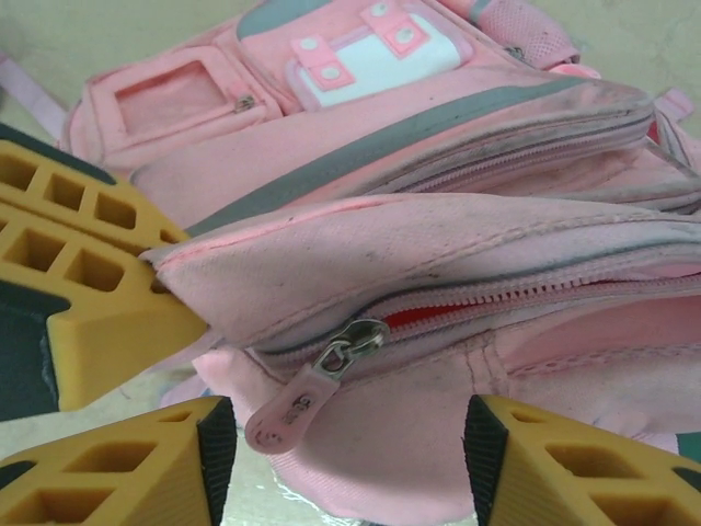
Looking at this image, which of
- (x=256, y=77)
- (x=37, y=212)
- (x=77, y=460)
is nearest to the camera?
(x=77, y=460)

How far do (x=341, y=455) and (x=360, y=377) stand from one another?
2.6 centimetres

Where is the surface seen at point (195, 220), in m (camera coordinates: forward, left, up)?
(0.188, 0.069, 0.018)

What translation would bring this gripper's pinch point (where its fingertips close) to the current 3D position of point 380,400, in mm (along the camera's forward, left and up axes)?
(41, -8, -8)

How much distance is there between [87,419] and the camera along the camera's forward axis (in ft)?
1.108

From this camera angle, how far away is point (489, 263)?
11.3 cm

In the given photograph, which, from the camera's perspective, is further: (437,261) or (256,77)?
(256,77)

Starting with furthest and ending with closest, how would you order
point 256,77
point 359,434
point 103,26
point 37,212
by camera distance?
point 103,26
point 256,77
point 359,434
point 37,212

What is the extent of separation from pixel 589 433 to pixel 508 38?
0.322 meters

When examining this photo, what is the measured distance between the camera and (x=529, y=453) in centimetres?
6.7

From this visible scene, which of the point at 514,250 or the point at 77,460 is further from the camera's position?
the point at 514,250

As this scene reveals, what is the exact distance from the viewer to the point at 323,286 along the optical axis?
0.109 meters

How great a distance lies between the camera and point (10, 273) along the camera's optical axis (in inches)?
3.31

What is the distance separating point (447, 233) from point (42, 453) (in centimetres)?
9.3

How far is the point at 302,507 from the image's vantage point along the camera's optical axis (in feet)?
1.032

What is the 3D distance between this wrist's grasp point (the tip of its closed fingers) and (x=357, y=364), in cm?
3.4

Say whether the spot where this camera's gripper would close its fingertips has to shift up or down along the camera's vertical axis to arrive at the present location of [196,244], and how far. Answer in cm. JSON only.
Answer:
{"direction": "up", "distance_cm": 4.0}

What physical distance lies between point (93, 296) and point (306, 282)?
4.7 centimetres

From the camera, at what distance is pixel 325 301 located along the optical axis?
4.38 inches

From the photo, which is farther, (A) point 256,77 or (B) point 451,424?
(A) point 256,77

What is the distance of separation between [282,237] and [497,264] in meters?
0.057

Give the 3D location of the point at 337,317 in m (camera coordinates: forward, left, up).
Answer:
(0.116, 0.004, -0.015)

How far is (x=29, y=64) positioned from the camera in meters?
0.421

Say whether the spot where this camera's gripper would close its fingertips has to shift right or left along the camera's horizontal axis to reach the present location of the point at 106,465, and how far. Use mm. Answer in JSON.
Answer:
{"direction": "left", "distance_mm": 43}

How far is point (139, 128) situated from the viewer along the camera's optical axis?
289 mm

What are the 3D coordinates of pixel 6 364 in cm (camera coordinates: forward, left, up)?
(8.3, 6.8, -2.0)

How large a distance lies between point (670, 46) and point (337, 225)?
43.4 cm
